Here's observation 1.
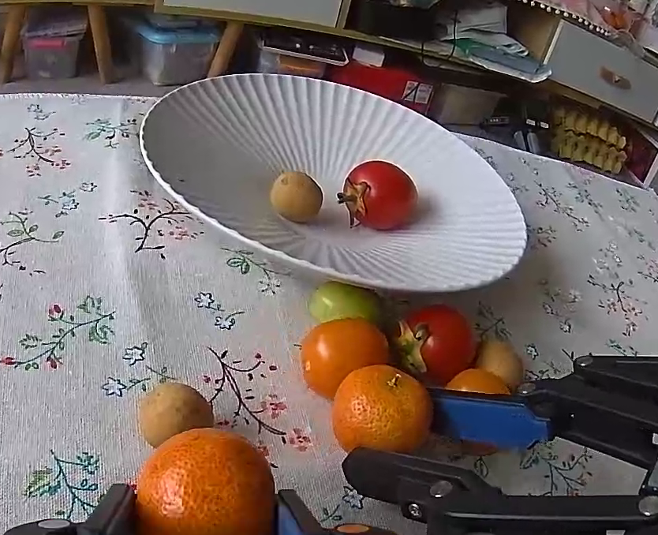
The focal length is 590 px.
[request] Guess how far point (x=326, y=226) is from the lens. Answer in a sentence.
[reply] The camera is separated from point (x=326, y=226) by 31.9 cm.
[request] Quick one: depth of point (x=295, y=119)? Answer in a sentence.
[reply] From the lens, point (x=295, y=119) is about 36.8 cm away.
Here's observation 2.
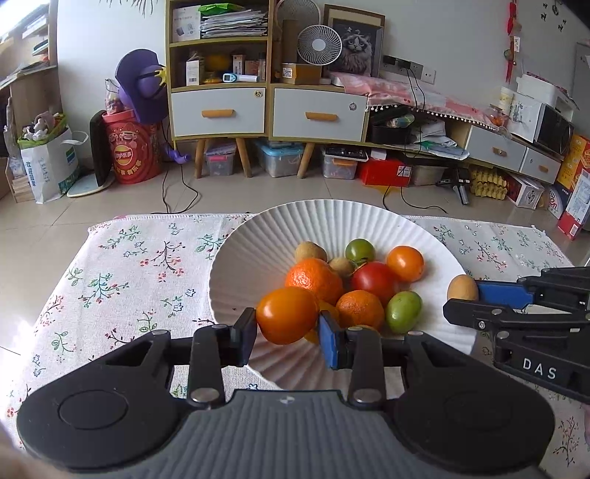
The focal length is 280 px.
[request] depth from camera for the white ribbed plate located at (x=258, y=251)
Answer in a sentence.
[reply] In camera coordinates, the white ribbed plate located at (x=258, y=251) has a depth of 23.1 cm.
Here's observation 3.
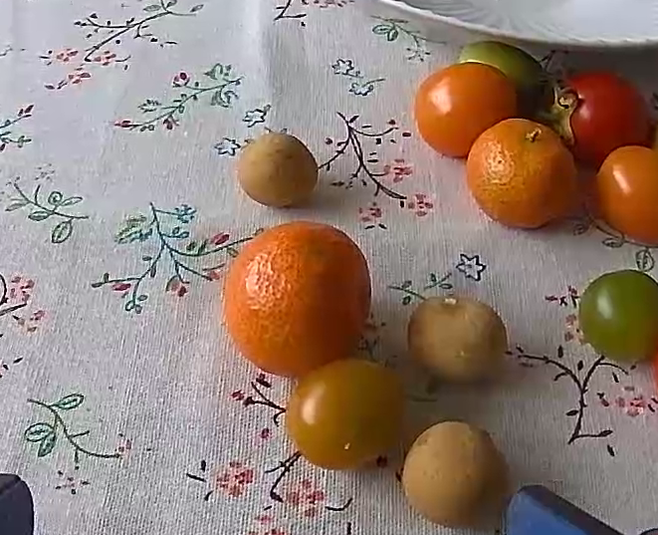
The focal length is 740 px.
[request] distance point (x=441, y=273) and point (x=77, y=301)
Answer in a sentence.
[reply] The distance of point (x=441, y=273) from point (x=77, y=301) is about 11.5 cm.
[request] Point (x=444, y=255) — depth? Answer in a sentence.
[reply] Along the camera's viewing axis, point (x=444, y=255) is 23.6 cm out.
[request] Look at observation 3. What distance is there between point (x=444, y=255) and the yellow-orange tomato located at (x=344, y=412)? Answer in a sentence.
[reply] In the real scene, point (x=444, y=255) and the yellow-orange tomato located at (x=344, y=412) are separated by 7.6 cm, point to point.
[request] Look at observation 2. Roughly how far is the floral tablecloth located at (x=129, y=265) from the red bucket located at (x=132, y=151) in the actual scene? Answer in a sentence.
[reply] The direct distance between the floral tablecloth located at (x=129, y=265) and the red bucket located at (x=132, y=151) works out to 100.0 cm.
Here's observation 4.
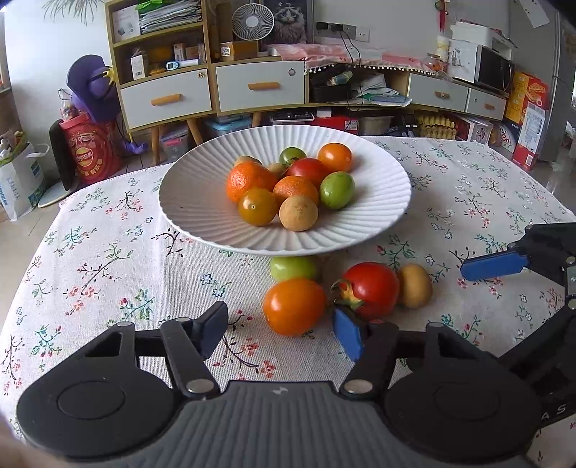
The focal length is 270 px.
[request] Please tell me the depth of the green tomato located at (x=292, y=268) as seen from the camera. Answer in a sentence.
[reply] Looking through the camera, the green tomato located at (x=292, y=268) is about 16.1 cm away.
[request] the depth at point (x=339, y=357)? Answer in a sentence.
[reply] From where the picture was taken, point (x=339, y=357) is about 14.0 cm away.
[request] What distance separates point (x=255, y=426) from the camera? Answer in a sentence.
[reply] Point (x=255, y=426) is at a depth of 4.7 cm.
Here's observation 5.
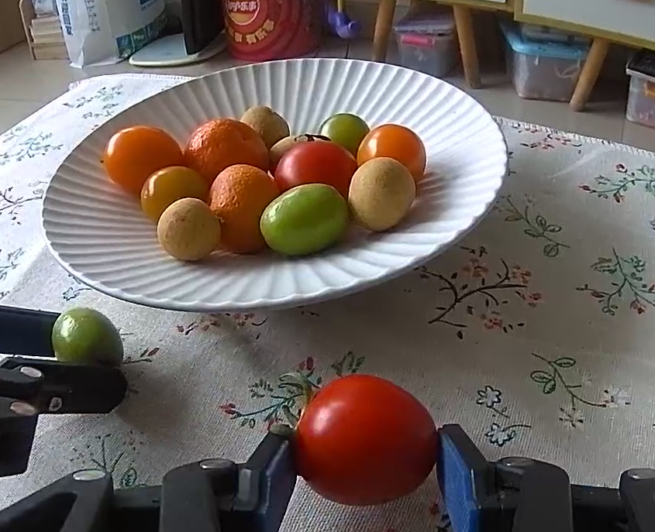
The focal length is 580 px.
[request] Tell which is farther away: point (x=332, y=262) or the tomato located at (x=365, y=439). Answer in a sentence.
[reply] Between point (x=332, y=262) and the tomato located at (x=365, y=439), the greater distance from the camera belongs to point (x=332, y=262).
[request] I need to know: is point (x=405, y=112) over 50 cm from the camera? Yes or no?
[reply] No.
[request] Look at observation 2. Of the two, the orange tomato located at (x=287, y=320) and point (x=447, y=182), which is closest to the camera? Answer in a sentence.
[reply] Between the orange tomato located at (x=287, y=320) and point (x=447, y=182), the one closer to the camera is the orange tomato located at (x=287, y=320).
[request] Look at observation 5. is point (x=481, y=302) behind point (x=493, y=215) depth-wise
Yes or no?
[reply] No.
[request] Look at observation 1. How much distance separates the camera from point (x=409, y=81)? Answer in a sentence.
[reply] Seen from the camera, point (x=409, y=81) lies at a depth of 130.0 cm.
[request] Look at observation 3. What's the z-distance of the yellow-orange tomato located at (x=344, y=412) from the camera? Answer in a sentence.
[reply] The yellow-orange tomato located at (x=344, y=412) lies at roughly 18.1 cm from the camera.
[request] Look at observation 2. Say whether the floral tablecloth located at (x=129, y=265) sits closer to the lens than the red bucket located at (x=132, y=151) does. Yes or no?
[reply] Yes.
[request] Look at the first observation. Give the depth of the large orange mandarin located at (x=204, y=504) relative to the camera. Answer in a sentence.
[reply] The large orange mandarin located at (x=204, y=504) appears at a camera distance of 12.6 cm.
